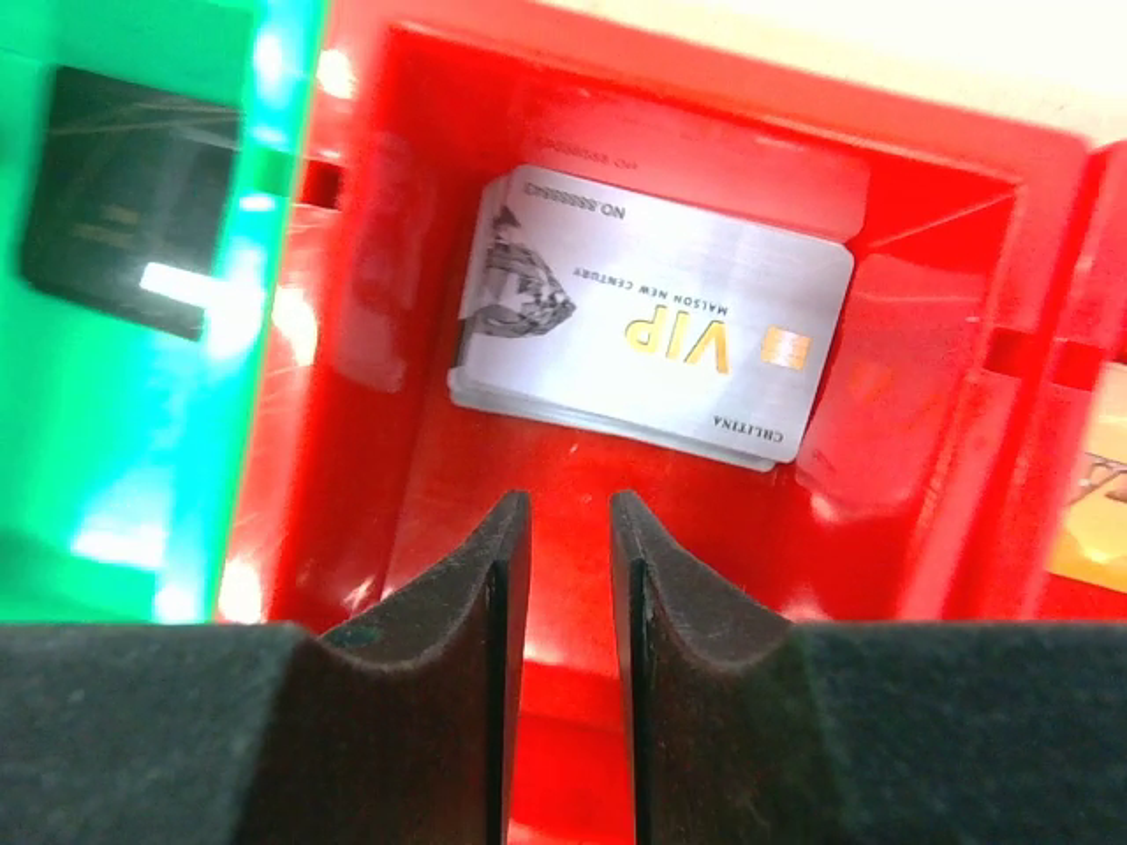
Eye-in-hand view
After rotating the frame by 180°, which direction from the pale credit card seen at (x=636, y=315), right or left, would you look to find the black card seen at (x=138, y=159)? right
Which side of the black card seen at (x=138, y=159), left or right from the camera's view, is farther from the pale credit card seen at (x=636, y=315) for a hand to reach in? left
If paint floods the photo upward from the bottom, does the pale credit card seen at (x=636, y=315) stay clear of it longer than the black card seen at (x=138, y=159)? no
